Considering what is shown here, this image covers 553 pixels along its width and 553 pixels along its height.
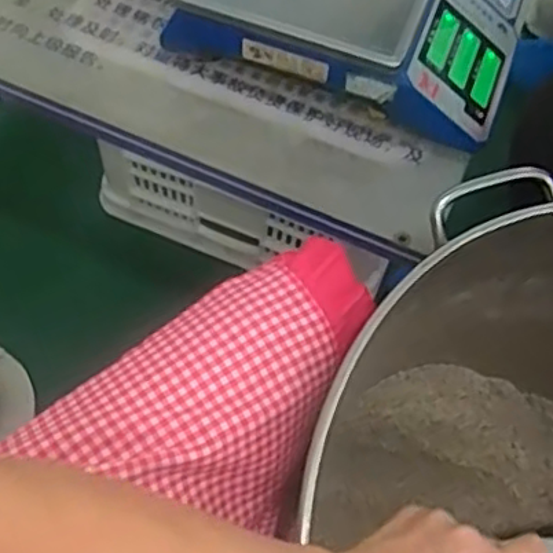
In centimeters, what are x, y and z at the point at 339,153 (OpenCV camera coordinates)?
(6.5, -12.8, 80.8)

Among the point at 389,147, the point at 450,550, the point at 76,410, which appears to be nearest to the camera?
the point at 450,550

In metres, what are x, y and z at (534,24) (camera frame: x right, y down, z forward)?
(0.447, -0.439, 1.354)

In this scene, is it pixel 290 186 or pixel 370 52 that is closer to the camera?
pixel 370 52

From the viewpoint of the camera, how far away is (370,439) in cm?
84.2

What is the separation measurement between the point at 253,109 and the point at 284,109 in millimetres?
31

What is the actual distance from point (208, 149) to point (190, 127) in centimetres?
3.0

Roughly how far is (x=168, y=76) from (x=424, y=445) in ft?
1.612

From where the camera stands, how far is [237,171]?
78.8cm

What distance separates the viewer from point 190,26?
76.3cm

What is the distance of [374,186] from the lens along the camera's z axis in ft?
2.660

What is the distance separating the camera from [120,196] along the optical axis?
1.106 m

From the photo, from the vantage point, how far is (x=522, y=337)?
855mm

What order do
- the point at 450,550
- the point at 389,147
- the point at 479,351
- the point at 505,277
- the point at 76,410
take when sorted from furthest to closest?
the point at 479,351 → the point at 389,147 → the point at 505,277 → the point at 76,410 → the point at 450,550

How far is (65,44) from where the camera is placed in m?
0.814

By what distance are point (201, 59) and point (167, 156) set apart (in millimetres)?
112

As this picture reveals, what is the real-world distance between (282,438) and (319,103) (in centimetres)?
39.5

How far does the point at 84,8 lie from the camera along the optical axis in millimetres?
836

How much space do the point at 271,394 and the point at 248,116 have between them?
0.363 m

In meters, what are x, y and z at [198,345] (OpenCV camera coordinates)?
(-0.054, 0.048, 0.541)

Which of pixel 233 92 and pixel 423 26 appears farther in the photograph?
pixel 233 92

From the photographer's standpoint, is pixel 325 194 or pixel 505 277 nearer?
pixel 505 277

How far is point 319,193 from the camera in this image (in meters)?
0.816
